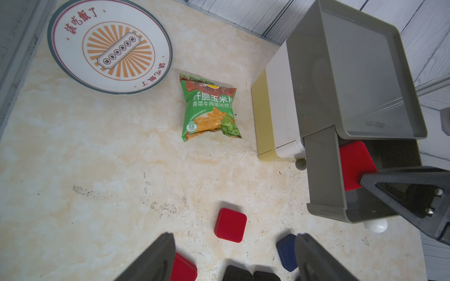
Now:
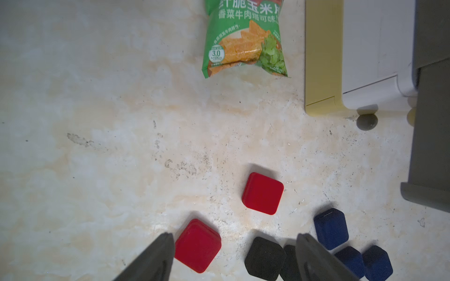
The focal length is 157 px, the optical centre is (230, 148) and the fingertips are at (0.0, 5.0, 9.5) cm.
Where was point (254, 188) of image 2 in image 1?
[224, 221]
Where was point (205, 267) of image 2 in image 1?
out of view
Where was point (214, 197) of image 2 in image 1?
[191, 232]
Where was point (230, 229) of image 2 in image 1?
[206, 260]
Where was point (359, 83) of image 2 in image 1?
[282, 142]
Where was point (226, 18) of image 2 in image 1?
[197, 106]
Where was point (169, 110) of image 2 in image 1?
[156, 164]
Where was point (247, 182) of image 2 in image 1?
[218, 216]
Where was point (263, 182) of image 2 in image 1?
[231, 216]
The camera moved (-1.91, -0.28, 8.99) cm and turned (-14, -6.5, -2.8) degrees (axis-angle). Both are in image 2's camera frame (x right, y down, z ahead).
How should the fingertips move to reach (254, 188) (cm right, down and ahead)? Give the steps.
Same point in image 1: (224, 221)
Lens distortion: small
Without the rotation = (224, 221) rotated by (14, 6.5, 2.8) degrees = (239, 178)
Parallax in x = 239 - 254 = -15 px
Pixels from centre = 239 - 230 = 9 px
Depth = (focal length · move right - pixels from centre · move ahead) / parallax = (157 · (-1.91) - 9 · 8.99) / (-15) = (-299.87 - 80.91) / (-15) = -380.78 / (-15) = 25.4 cm
Right of the camera ≈ 4.0 cm
Down from the camera ≈ 6.0 cm
From the fingertips = (right, down, depth) - fingertips = (4.0, 6.0, 25.4) - (0.0, 5.0, 9.5) = (4.0, 1.0, 15.9) cm
Is that point where the fingertips would close? no
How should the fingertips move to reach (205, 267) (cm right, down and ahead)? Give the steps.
Same point in image 1: out of view, so can't triangulate
Depth ≈ 23.5 cm
Right of the camera ≈ -3.7 cm
Down from the camera ≈ 16.6 cm
From the fingertips = (right, down, depth) - fingertips = (-3.7, 16.6, 23.5) - (0.0, 5.0, 9.5) = (-3.7, 11.6, 14.0) cm
Is that point where the fingertips would close? no
